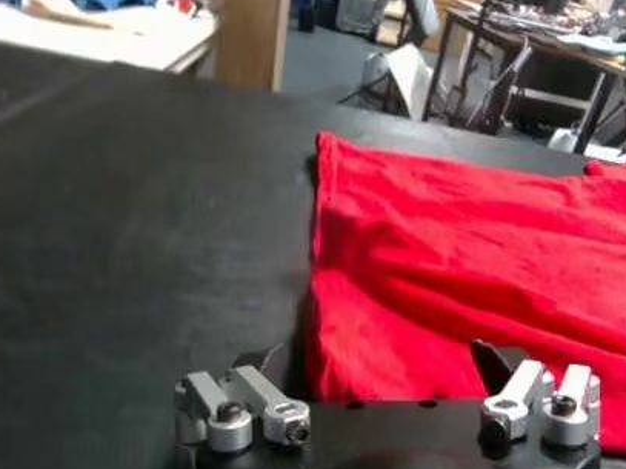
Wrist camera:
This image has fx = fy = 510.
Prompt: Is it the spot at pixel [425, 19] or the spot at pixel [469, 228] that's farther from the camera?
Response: spot at pixel [425, 19]

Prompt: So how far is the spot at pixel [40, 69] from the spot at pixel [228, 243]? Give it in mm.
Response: 348

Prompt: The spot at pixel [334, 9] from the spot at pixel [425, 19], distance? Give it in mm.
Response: 2730

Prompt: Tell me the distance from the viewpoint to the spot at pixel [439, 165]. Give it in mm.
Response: 450

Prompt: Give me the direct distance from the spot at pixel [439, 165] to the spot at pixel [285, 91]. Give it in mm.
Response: 3163

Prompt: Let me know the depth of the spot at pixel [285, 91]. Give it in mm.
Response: 3466

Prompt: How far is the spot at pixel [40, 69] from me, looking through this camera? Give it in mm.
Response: 526

